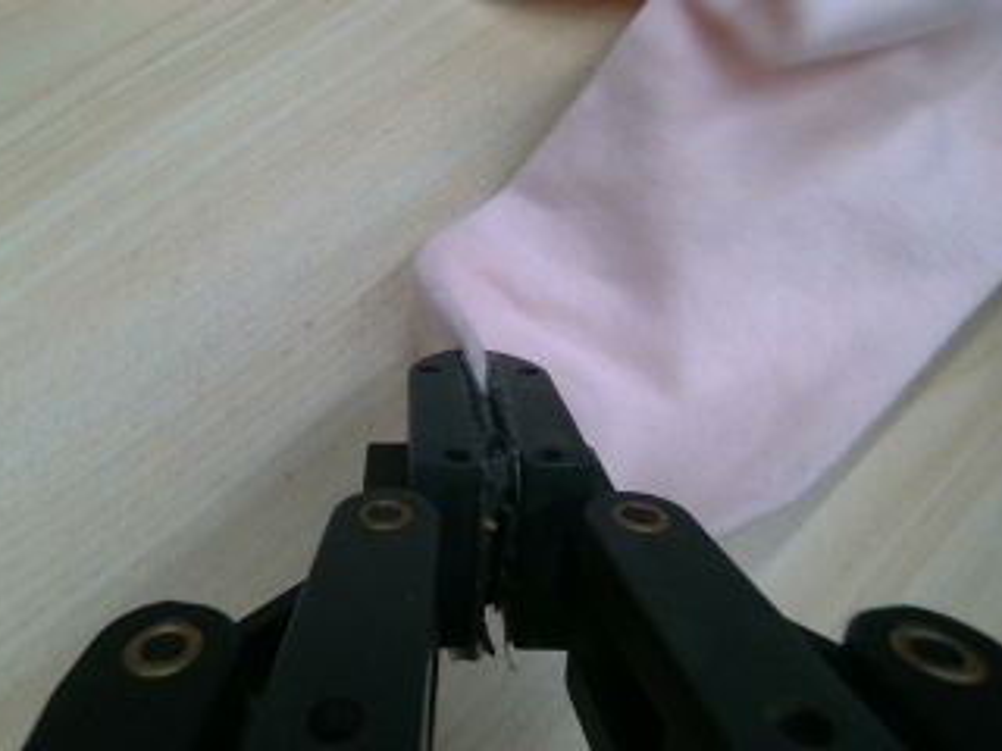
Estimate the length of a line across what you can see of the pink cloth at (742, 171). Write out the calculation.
True size ≈ 8.6 cm
Endpoints: (614, 54), (935, 347)
Apparent size = √((935 − 614)² + (347 − 54)²) = 435 px
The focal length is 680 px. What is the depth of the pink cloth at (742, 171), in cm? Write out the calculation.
Distance = focal length × true size / apparent size = 680 × 8.6 / 435 = 13.4 cm
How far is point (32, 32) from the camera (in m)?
0.144
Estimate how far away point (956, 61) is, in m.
0.150
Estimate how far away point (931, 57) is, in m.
0.149
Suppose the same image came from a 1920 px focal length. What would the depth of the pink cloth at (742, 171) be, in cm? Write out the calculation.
Distance = focal length × true size / apparent size = 1920 × 8.6 / 435 = 38.0 cm
